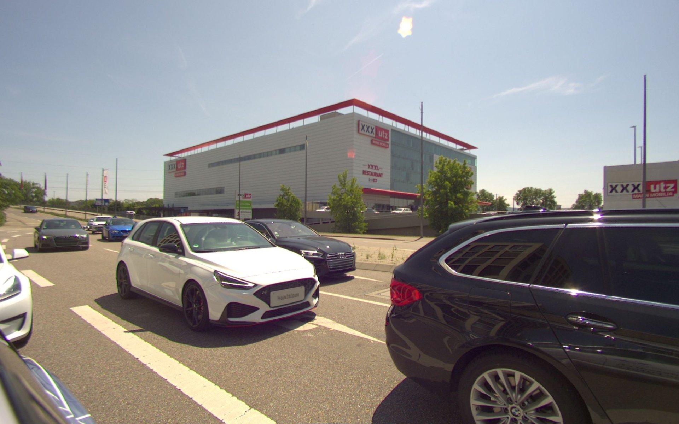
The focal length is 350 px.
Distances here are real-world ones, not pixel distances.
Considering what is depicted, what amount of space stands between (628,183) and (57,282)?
123 feet

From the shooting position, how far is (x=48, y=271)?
9.59 m

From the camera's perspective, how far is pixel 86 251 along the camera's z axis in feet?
52.2

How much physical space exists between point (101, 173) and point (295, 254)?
278ft

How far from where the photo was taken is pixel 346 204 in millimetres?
41636

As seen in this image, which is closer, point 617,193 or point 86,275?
point 86,275

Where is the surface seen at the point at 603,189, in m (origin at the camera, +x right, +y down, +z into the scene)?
(23.14, -1.81, 30.35)

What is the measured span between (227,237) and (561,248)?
5.49 metres

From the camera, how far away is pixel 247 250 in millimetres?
5064

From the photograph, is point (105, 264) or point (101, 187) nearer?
point (105, 264)

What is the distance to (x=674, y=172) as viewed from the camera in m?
27.2

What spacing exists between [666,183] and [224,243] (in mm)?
35050

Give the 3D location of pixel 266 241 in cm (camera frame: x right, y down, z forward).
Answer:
(-115, 50, 596)

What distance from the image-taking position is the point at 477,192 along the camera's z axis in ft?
113

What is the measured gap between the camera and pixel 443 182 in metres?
34.6

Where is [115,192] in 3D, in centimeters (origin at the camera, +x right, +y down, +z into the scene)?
(-3789, -302, 6107)

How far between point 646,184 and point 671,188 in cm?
149

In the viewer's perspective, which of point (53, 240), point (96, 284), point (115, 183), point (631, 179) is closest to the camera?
point (96, 284)

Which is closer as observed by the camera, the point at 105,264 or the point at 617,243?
the point at 617,243

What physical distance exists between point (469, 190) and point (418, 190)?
4.90 metres

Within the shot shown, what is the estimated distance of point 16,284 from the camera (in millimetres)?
3922

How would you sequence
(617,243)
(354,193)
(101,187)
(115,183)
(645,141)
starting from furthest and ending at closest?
(101,187) → (115,183) → (354,193) → (645,141) → (617,243)

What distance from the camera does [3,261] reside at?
4460 mm
